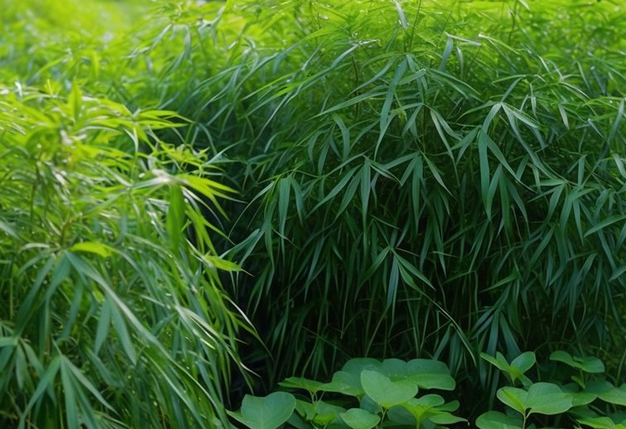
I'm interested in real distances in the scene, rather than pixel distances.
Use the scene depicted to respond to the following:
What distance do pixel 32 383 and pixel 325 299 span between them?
898 mm

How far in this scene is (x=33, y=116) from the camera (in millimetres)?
1698

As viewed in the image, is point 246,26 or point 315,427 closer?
point 315,427

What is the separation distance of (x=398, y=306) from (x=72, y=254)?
3.56 ft

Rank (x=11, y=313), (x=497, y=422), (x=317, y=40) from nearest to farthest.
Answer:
1. (x=11, y=313)
2. (x=497, y=422)
3. (x=317, y=40)

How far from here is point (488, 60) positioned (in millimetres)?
2364

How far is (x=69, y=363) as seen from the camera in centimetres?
142

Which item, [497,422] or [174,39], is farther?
[174,39]

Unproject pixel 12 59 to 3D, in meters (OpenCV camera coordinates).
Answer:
(-1.51, -0.78, 4.08)

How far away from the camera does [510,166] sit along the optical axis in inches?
86.8

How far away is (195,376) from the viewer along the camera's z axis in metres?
1.86

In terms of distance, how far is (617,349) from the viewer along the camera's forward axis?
2.38 meters

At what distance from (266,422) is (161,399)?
0.37 metres

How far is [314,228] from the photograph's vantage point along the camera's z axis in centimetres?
225

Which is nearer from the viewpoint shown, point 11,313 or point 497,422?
point 11,313

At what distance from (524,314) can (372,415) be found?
634mm

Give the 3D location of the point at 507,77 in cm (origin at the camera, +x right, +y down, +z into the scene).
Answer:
(54, -38, 224)

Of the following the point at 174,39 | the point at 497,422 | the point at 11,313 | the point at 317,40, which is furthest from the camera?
the point at 174,39

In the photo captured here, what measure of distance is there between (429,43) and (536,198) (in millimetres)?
578

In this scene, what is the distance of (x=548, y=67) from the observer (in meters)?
2.32

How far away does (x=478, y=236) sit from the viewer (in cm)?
211

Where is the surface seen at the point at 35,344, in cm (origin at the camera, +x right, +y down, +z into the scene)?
(-52, 24, 150)

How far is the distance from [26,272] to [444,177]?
117cm
